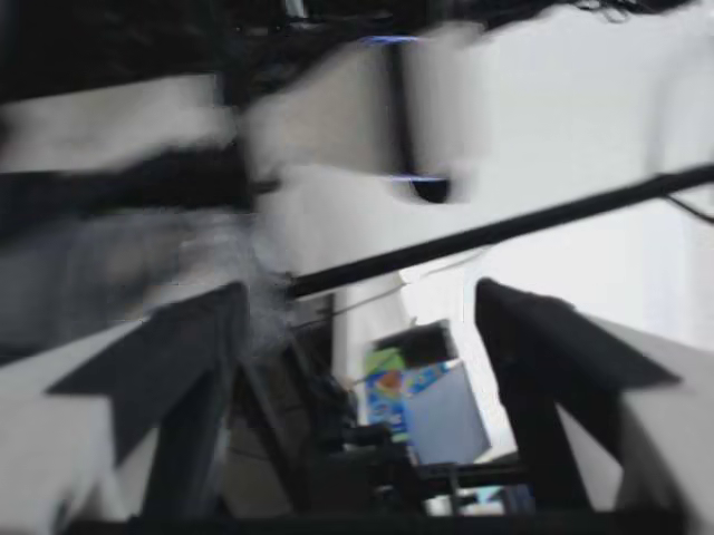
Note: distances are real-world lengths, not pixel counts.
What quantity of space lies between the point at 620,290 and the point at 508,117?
46.0cm

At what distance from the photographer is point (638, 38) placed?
80.6 cm

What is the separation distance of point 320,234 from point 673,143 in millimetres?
432

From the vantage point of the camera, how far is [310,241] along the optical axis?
852 millimetres

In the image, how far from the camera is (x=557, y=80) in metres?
0.815

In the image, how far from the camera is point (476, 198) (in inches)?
33.36

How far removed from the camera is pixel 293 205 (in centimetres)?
84.1

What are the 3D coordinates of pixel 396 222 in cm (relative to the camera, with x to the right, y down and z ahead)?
(2.1, -4.9, 84.9)

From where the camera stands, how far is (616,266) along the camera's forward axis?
113.7cm

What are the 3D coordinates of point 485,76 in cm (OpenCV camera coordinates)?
(12.1, -21.4, 81.1)

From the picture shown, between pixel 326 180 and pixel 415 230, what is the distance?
4.79 inches

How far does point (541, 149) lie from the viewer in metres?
0.835

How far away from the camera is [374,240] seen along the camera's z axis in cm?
85.4

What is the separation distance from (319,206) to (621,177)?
0.362 meters

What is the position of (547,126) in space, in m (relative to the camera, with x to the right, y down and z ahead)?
(0.195, -0.160, 0.829)

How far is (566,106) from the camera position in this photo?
2.702ft

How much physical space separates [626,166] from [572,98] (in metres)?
0.106

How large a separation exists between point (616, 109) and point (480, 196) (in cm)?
18.6
